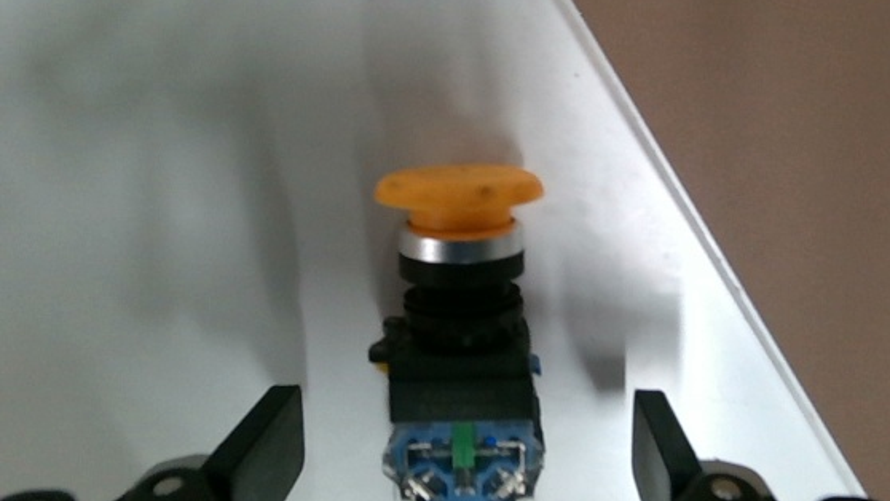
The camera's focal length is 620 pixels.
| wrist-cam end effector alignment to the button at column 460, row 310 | Left 2 mm and up 32 mm |
